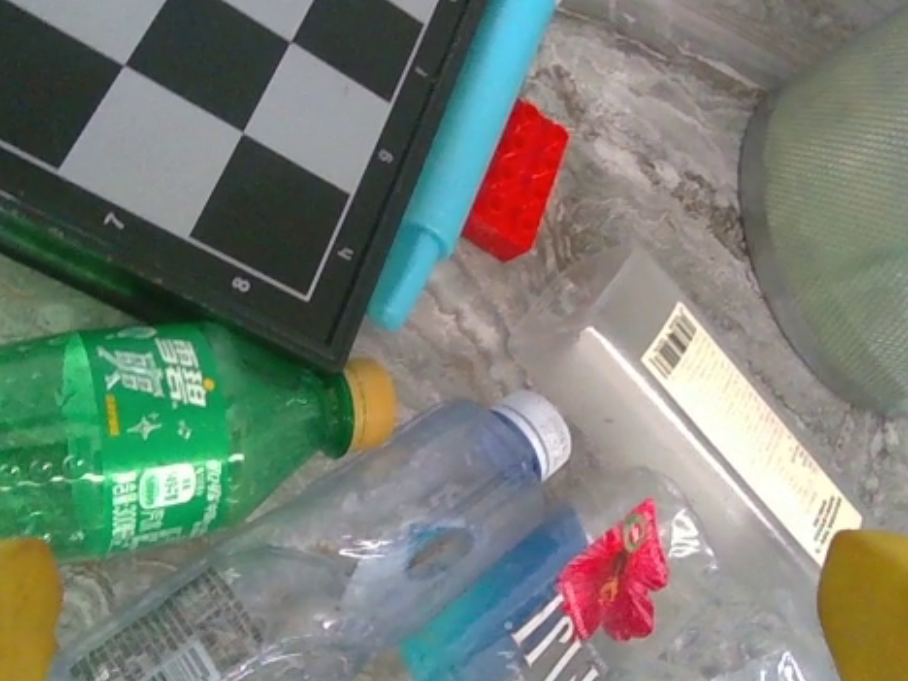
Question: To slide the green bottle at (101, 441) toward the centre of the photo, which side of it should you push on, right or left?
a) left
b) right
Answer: a

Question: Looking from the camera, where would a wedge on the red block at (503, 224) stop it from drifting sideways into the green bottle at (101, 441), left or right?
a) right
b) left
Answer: b

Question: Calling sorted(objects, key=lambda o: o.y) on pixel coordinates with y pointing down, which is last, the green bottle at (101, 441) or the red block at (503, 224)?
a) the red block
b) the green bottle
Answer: b

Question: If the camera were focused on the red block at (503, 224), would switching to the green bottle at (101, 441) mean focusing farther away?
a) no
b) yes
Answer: a

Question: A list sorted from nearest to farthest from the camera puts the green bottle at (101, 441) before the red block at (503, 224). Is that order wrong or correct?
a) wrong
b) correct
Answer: b

